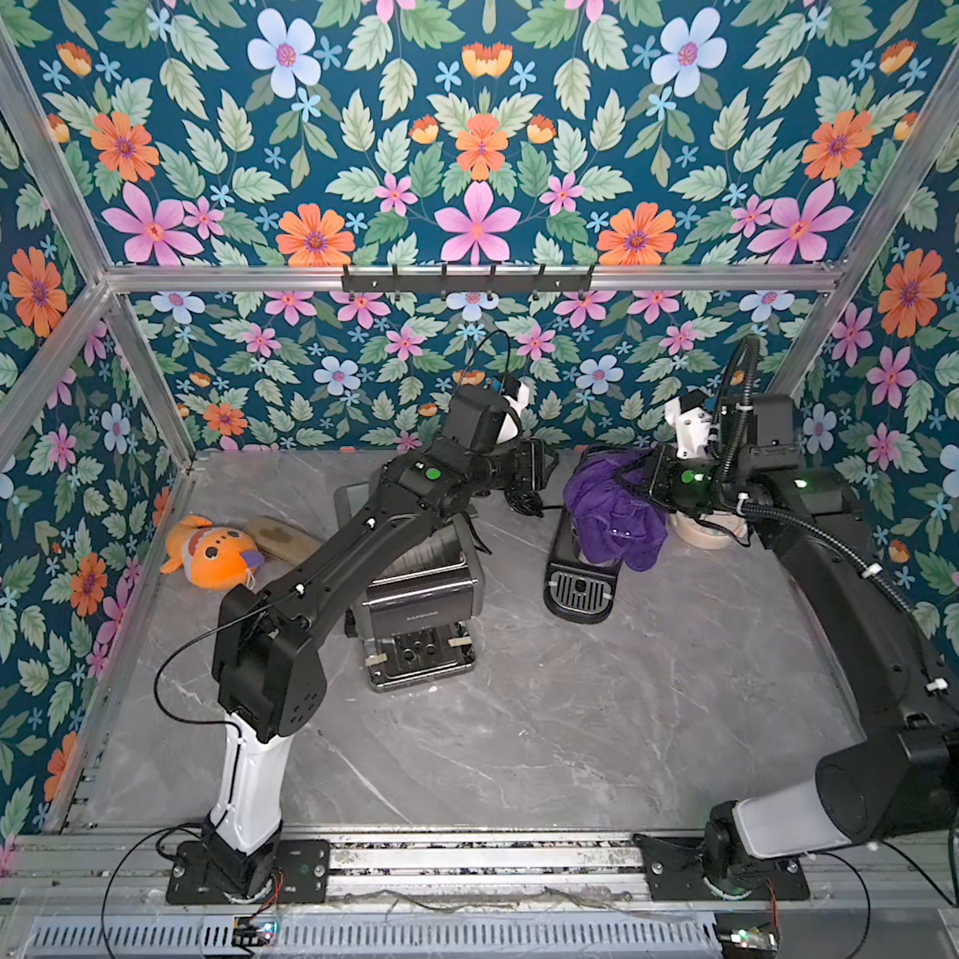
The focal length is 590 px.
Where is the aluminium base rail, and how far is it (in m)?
(868, 896), 0.689 m
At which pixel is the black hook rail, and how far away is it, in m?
(494, 282), 0.933 m
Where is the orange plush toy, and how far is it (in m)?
(220, 558), 0.956 m
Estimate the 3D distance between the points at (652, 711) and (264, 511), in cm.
77.2
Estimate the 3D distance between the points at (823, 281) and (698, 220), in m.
0.238
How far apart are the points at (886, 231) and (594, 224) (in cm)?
43.2
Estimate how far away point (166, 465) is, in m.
1.217
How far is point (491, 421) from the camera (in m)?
0.640
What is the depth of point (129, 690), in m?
0.919
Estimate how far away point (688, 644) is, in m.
0.958
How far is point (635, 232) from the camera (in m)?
0.912
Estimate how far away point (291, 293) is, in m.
0.985
